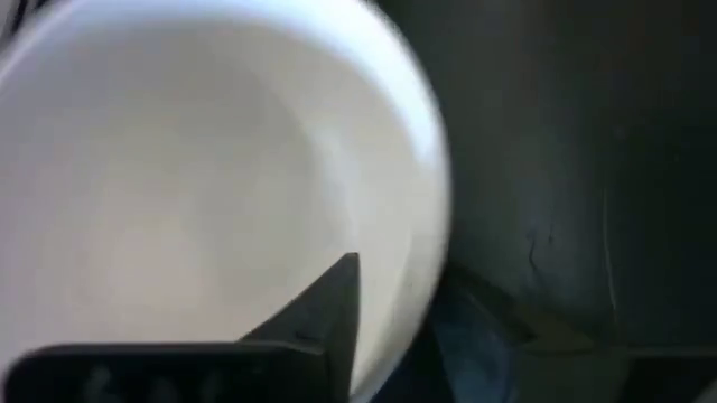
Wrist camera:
[request] camera to the point at (x=308, y=140) distance pls
[reply] 14.2 cm
[request] Please tell me the depth of the point at (x=105, y=262) as seen from the camera.
[reply] 13.5 cm
[request] Give me the direct distance from the point at (x=682, y=93) to the point at (x=452, y=264).
[reply] 11.2 cm
